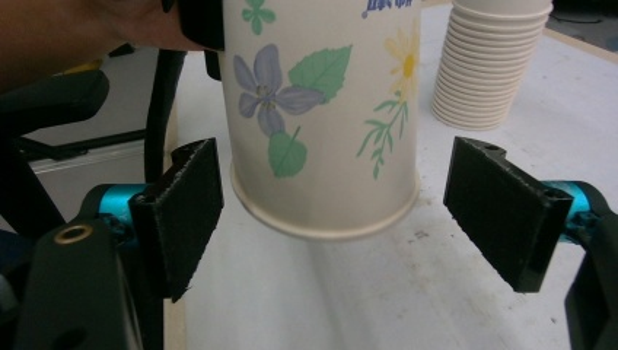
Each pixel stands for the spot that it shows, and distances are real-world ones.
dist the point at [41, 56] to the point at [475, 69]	33.1 centimetres
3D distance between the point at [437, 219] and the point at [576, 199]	15.3 centimetres
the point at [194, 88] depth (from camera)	39.7 centimetres
